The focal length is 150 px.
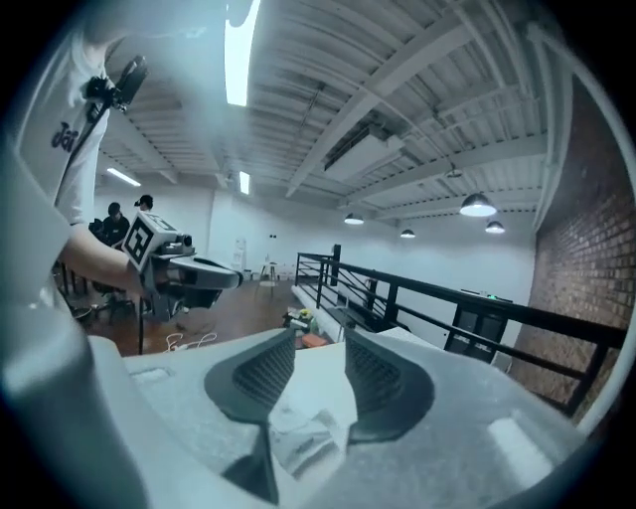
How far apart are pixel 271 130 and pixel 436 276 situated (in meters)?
6.62

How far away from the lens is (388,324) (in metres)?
1.15

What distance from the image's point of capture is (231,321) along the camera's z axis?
1.86m

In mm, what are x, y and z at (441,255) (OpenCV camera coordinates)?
(4564, 8, 4691)

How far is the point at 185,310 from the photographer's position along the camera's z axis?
176.5cm

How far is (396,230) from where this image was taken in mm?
6775

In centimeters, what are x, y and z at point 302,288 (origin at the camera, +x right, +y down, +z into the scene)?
(-38.0, 75.6, 336.9)

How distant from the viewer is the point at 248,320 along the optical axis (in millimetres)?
2006

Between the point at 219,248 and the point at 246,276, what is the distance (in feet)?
3.95

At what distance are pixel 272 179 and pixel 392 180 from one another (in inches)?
126.58

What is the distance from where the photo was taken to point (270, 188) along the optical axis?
4527mm

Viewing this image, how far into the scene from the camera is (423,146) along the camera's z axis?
1.85 metres

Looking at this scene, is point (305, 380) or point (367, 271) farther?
point (367, 271)

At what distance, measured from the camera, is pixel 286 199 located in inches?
187.81

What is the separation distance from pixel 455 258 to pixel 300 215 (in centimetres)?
570.1

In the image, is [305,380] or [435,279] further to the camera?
[435,279]

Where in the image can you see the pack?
(304,437)

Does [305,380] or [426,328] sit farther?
[426,328]
